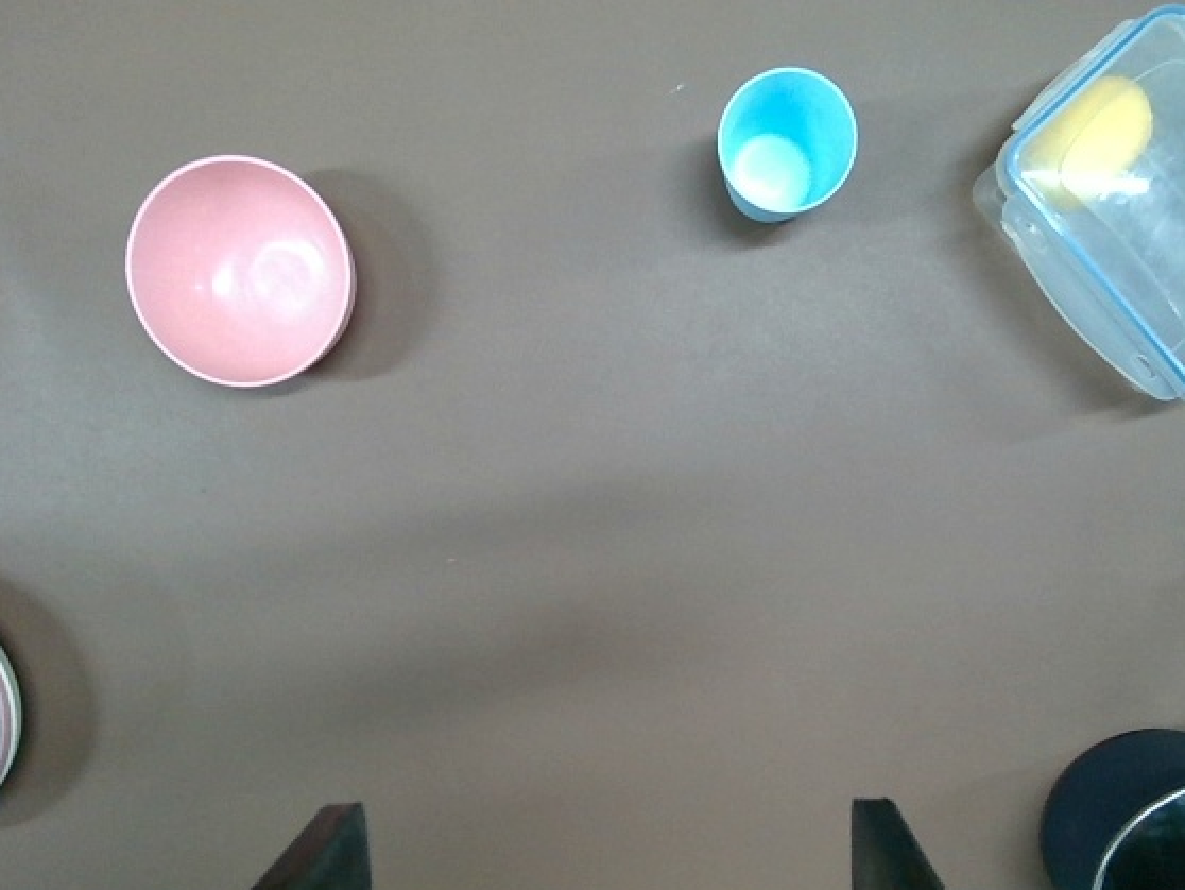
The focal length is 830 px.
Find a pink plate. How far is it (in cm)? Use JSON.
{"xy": [241, 275], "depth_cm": 53.3}
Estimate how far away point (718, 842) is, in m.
0.594
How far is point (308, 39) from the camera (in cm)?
52.0
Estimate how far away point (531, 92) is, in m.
0.523
